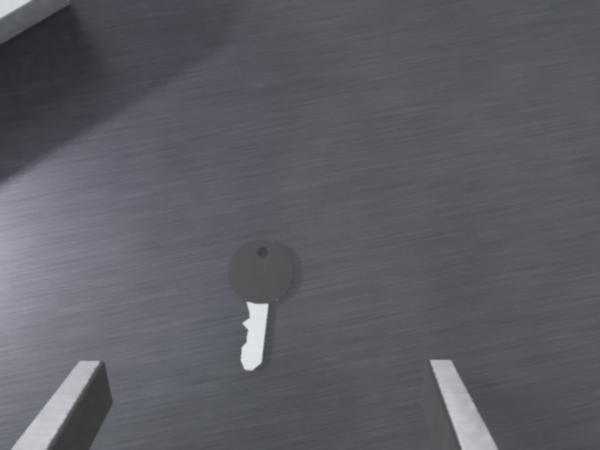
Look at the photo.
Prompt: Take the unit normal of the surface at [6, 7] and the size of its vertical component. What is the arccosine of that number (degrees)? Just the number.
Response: 33

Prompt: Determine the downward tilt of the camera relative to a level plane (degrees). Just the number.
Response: 80

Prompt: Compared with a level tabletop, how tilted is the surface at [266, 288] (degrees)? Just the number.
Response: 0

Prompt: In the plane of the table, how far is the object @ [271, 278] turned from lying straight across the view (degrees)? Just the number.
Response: 80

